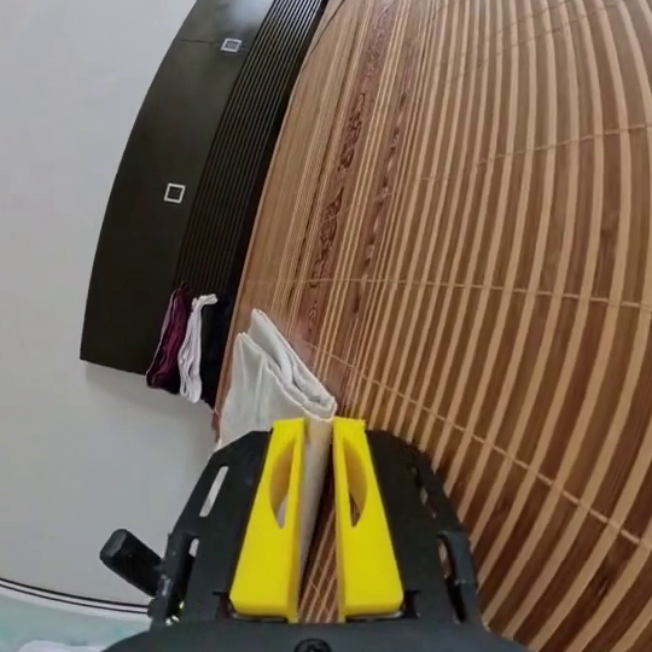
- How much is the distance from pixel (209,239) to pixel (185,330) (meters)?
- Straight line: 0.60 meters.
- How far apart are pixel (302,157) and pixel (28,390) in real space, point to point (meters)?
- They're about 1.93 meters apart.
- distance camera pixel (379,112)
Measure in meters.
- It's about 0.26 meters away.
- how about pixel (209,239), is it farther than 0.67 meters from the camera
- yes
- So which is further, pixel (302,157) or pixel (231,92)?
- It's pixel (231,92).
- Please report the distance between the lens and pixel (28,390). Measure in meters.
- Close to 1.43 meters.
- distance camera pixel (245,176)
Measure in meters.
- Looks like 1.54 meters.
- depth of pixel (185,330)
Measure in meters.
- Estimated at 1.14 meters.
